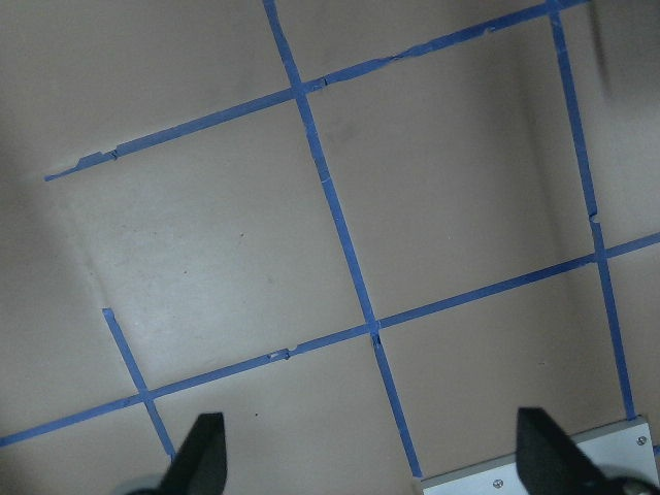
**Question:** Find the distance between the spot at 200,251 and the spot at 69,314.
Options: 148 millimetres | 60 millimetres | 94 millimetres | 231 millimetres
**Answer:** 148 millimetres

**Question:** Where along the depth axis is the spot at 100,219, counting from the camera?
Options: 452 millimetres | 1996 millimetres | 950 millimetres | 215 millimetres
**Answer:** 452 millimetres

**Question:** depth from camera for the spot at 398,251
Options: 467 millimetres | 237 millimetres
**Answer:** 467 millimetres

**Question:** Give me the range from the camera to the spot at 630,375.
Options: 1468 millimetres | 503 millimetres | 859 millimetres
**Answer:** 503 millimetres

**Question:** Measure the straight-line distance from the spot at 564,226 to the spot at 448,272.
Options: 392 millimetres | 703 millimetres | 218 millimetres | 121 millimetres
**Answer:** 121 millimetres

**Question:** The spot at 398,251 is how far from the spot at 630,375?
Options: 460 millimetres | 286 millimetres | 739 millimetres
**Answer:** 286 millimetres

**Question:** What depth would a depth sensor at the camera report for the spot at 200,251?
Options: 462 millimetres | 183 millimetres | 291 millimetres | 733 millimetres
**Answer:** 462 millimetres

